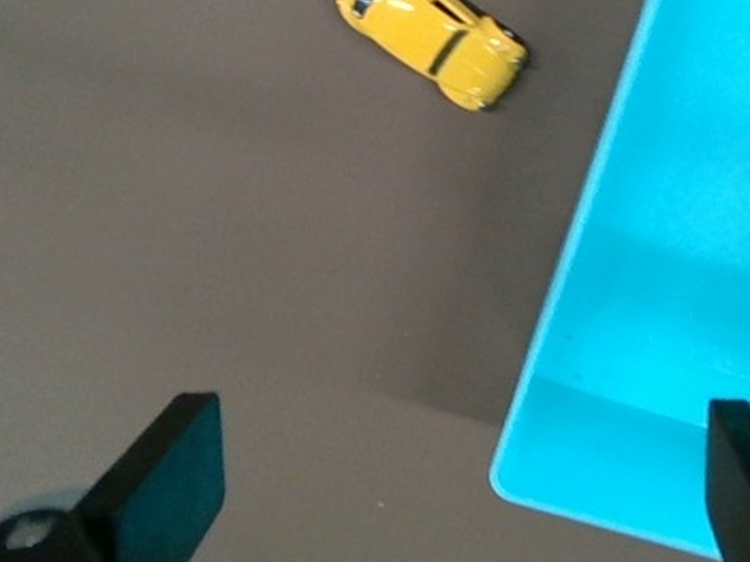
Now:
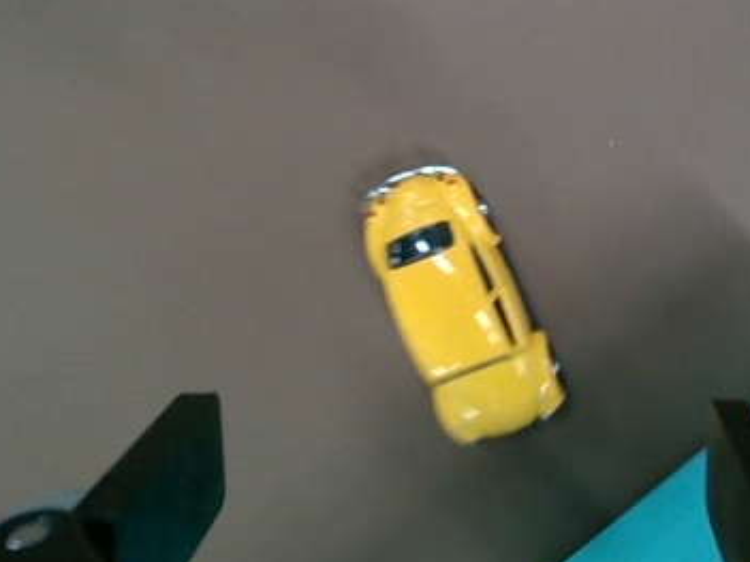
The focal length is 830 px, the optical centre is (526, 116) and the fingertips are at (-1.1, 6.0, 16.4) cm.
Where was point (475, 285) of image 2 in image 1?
[418, 1]
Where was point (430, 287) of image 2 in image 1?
[392, 17]
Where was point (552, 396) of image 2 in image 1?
[510, 48]
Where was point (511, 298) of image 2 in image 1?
[450, 0]
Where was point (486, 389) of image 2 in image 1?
[469, 68]
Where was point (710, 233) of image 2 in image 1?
out of view
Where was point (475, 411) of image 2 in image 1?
[472, 86]
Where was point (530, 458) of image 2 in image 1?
[528, 104]
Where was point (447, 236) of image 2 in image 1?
out of view
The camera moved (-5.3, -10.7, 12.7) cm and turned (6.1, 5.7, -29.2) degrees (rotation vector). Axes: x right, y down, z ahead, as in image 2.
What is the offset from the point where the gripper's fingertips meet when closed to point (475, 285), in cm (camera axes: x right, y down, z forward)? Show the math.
In image 1: (418, 1)
Lens distortion: small
Corrected for the turn = (418, 1) rotated by (-6.1, -5.7, 29.2) degrees = (387, 27)
Disparity in y = 27 − 285 = -258 px
Pixels from centre = 27 − 116 = -89 px
Depth = (focal length × move down − pixels from centre × move ahead) / disparity = (830 × (-10.7) − (-89) × 12.7) / (-258) = (-8881 − (-1130.3)) / (-258) = -7750.7 / (-258) = 30.0 cm
Right of the camera = (x − centre x) × depth / focal length = (475 − 526) × 30.0 / 830 = -1.8 cm
Down from the camera = (y − centre y) × depth / focal length = (285 − 116) × 30.0 / 830 = 6.1 cm
Offset = (right, down, depth) − fingertips = (-1.8, 6.1, 30.0) − (-1.1, 6.0, 16.4) = (-0.7, 0.1, 13.6) cm
Would closing now pinch that exact spot? no
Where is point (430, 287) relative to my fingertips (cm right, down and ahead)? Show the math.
In image 1: (392, 17)
Lens distortion: small
Corrected for the turn = (392, 17) rotated by (-6.1, -5.7, 29.2) degrees = (355, 27)
Disparity in y = 27 − 287 = -260 px
Pixels from centre = 27 − 116 = -89 px
Depth = (focal length × move down − pixels from centre × move ahead) / disparity = (830 × (-10.7) − (-89) × 12.7) / (-260) = (-8881 − (-1130.3)) / (-260) = -7750.7 / (-260) = 29.8 cm
Right of the camera = (x − centre x) × depth / focal length = (430 − 526) × 29.8 / 830 = -3.4 cm
Down from the camera = (y − centre y) × depth / focal length = (287 − 116) × 29.8 / 830 = 6.1 cm
Offset = (right, down, depth) − fingertips = (-3.4, 6.1, 29.8) − (-1.1, 6.0, 16.4) = (-2.3, 0.1, 13.4) cm
Would closing now pinch that exact spot? no
